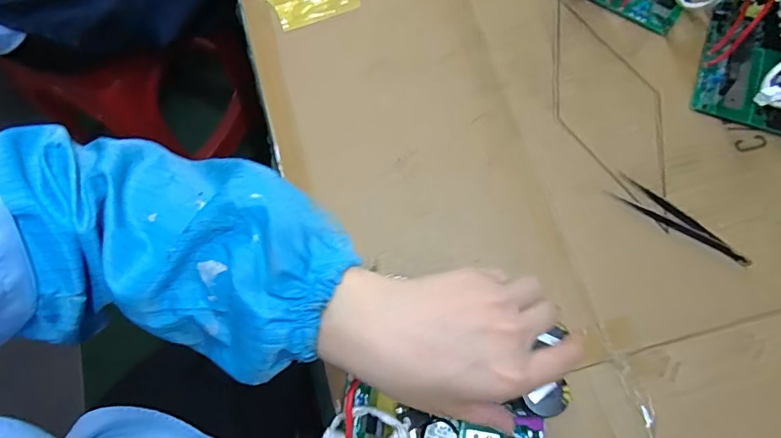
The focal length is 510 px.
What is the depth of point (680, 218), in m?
0.388
